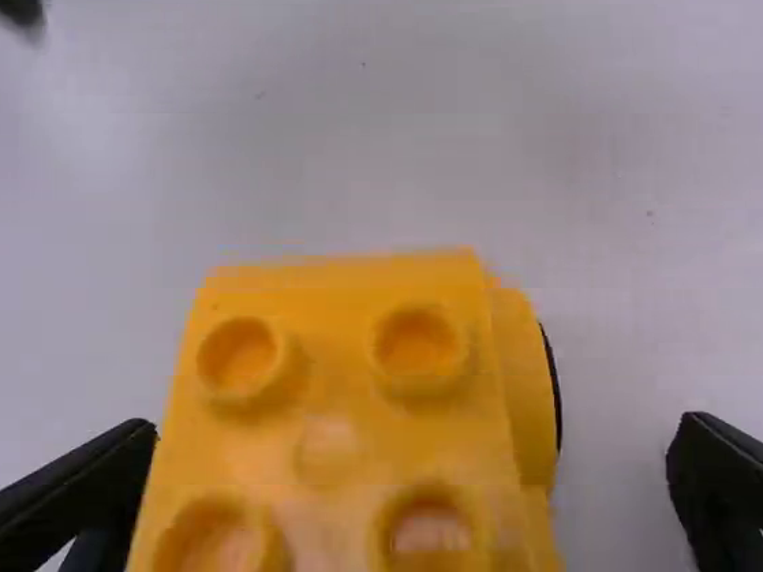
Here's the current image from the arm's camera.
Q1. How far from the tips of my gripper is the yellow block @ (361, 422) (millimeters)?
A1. 38

